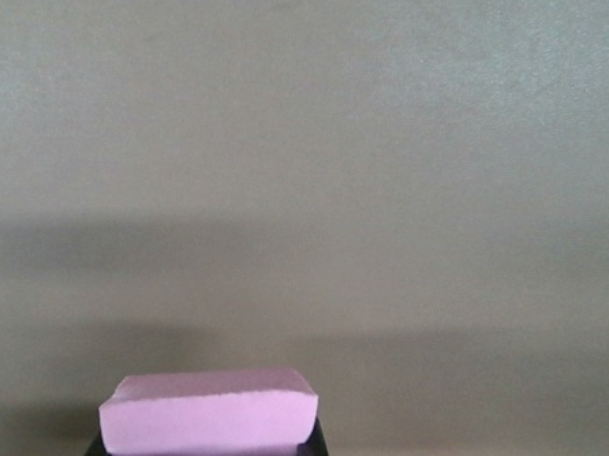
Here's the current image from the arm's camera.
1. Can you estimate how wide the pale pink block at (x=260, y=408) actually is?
Best guess: 0.021 meters.
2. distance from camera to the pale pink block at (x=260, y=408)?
Roughly 0.133 meters.
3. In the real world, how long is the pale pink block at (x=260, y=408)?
0.055 meters or so.
